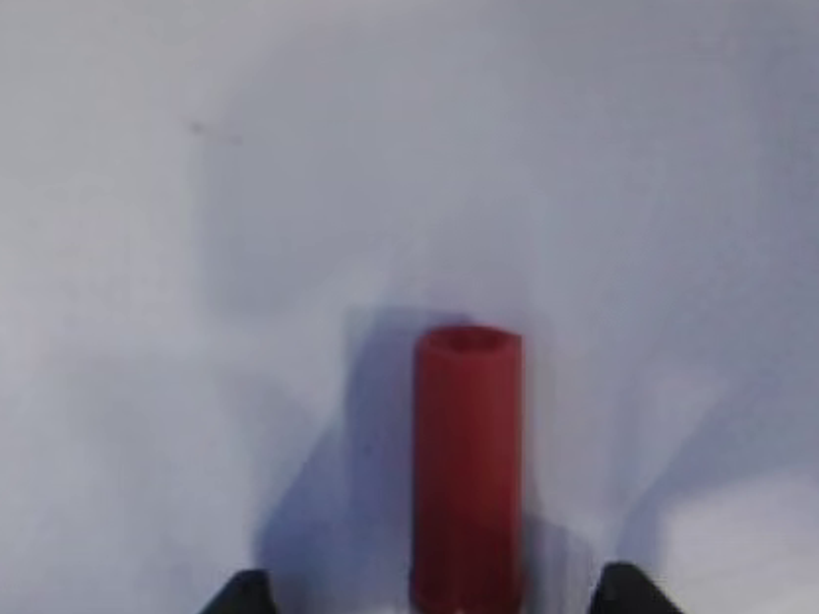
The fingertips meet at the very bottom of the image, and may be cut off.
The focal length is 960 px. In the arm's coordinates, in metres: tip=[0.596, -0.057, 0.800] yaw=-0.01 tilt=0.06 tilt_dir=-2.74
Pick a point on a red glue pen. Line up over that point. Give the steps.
Red glue pen: at (465, 550)
Where the gripper would land: (425, 594)
Gap right in the picture ~ 0.005 m
Gap up in the picture ~ 0.012 m
Picture right, in the arm's axes = (cos(yaw), sin(yaw)) = (cos(-0.01), sin(-0.01)) = (1.000, -0.010)
Picture up, in the arm's axes = (-sin(yaw), cos(yaw)) = (0.010, 1.000)
Move = gap right * picture right + gap up * picture up = 0.005 * (1.000, -0.010) + 0.012 * (0.010, 1.000) = (0.005, 0.012) m
Goal = tip + move = (0.596, -0.057) + (0.005, 0.012) = (0.601, -0.045) m
Distance to move = sqrt(0.005**2 + 0.012**2) = 0.013 m
Lined up before moving (within 0.02 m)? 0.013 < 0.02, so yes
